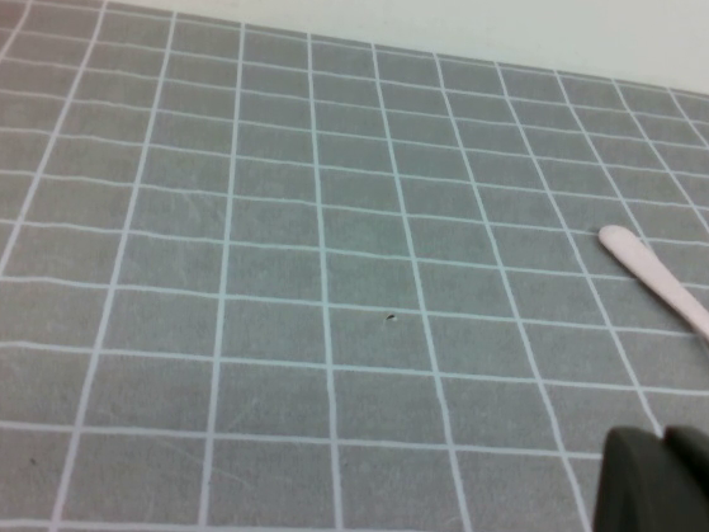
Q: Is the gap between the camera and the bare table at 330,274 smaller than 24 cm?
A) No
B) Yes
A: A
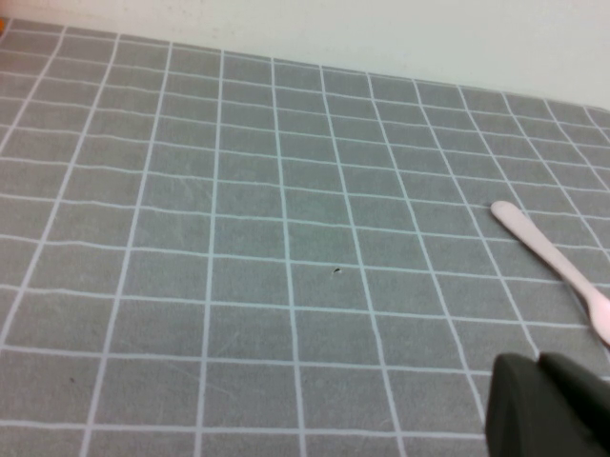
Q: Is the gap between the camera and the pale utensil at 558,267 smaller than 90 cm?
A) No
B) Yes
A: B
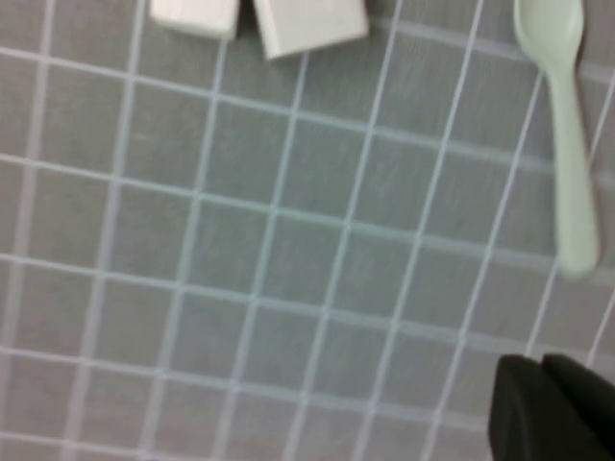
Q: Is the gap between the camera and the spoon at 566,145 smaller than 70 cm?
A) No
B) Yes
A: B
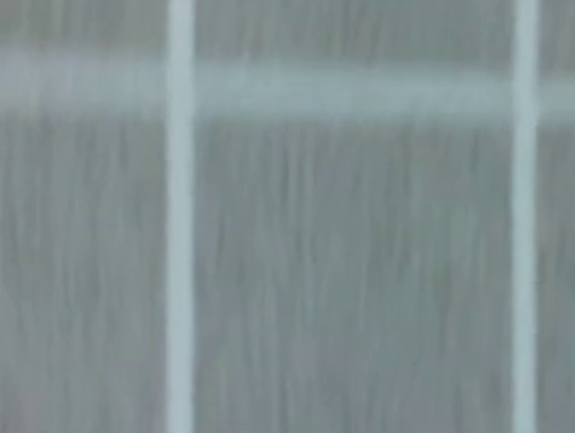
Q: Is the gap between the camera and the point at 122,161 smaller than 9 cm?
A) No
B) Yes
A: A
